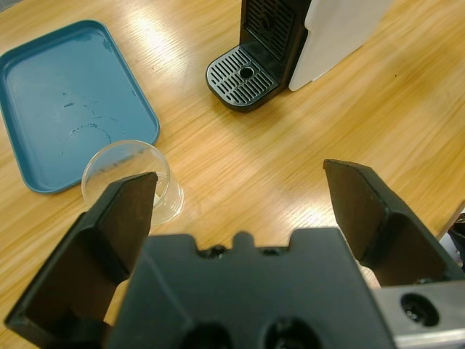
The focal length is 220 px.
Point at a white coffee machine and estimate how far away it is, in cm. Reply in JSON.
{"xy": [293, 39], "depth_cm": 22.8}
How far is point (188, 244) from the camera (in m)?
0.056
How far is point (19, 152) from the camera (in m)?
0.262
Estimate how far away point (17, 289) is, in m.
0.228
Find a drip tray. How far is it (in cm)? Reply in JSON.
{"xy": [236, 78], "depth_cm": 28.7}
